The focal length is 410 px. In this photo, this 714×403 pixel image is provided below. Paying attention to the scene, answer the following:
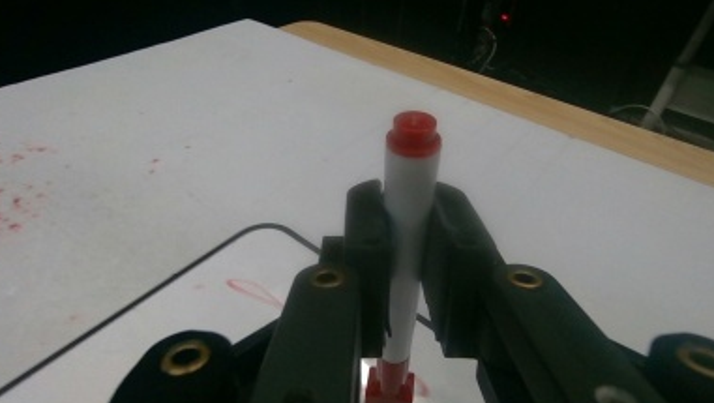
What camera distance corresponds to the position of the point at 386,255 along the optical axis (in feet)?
0.249

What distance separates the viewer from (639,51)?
4.213 ft

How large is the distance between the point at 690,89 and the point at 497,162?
132.0cm

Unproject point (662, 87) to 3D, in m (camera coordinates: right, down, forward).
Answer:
(0.954, -0.357, 1.238)

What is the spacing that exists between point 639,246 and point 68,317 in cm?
29.1

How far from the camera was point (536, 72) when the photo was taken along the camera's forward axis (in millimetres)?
1611

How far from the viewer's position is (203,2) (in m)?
0.938

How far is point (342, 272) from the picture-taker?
0.072 m

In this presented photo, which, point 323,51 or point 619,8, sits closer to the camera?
point 323,51

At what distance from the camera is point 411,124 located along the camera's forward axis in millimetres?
80

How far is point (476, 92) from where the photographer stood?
0.401 meters

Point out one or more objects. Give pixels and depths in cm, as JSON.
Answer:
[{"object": "red marker", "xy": [409, 212], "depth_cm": 8.8}]

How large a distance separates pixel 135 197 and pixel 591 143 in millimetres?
319

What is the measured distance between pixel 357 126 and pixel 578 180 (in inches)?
6.35

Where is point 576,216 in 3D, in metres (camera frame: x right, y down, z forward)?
(0.132, 0.009, 0.241)

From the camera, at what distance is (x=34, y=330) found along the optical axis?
0.587ft

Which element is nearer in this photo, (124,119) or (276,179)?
(276,179)

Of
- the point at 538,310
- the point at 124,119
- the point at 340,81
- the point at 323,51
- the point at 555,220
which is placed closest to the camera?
the point at 538,310
